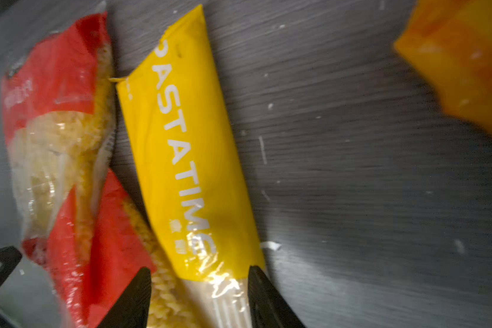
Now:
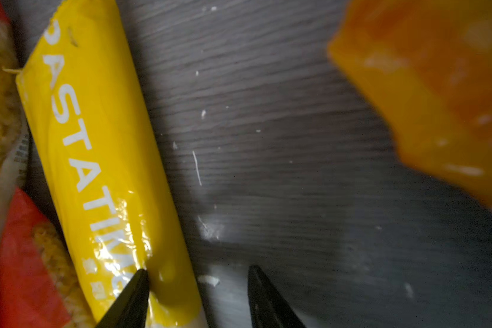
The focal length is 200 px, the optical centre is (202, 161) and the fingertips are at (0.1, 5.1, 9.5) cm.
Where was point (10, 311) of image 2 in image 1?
[110, 260]
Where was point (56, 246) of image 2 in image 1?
[138, 216]
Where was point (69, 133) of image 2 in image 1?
[170, 120]
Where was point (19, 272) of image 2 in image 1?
[115, 231]
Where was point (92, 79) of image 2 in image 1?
[191, 80]
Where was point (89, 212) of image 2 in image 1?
[179, 181]
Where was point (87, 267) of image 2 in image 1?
[173, 227]
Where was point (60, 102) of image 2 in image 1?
[165, 98]
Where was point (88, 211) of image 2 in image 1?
[178, 180]
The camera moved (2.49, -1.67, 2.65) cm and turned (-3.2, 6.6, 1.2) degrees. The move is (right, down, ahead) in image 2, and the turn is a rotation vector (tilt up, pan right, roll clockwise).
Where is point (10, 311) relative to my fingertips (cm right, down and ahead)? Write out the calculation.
Match in image 1: (110, 260)
Lens distortion: small
Corrected for the turn = (110, 260) rotated by (3.2, -6.6, -1.2) degrees = (85, 254)
Shift in x = 85 - 10 = 75 px
Pixels from centre = 85 - 202 = -117 px
Depth = (focal length * move right - pixels from centre * move ahead) / shift = (200 * 2.49 - (-117) * 2.65) / 75 = (498 - (-310.05)) / 75 = 808.05 / 75 = 10.8 cm
Right of the camera ~ -10.4 cm
Down from the camera ~ 7.6 cm
From the fingertips = (right, down, depth) - fingertips = (-10.4, 7.6, 10.8) - (0.1, 5.1, 9.5) = (-10.5, 2.5, 1.3) cm
Would closing now pinch that exact spot? no
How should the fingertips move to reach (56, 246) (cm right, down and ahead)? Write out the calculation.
Match in image 1: (138, 216)
Lens distortion: small
Corrected for the turn = (138, 216) rotated by (3.2, -6.6, -1.2) degrees = (114, 208)
Shift in x = 114 - 56 = 58 px
Pixels from centre = 114 - 202 = -88 px
Depth = (focal length * move right - pixels from centre * move ahead) / shift = (200 * 2.49 - (-88) * 2.65) / 58 = (498 - (-233.2)) / 58 = 731.2 / 58 = 12.6 cm
Right of the camera ~ -9.2 cm
Down from the camera ~ 5.0 cm
From the fingertips = (right, down, depth) - fingertips = (-9.2, 5.0, 12.6) - (0.1, 5.1, 9.5) = (-9.3, -0.1, 3.1) cm
Would closing now pinch that exact spot? no
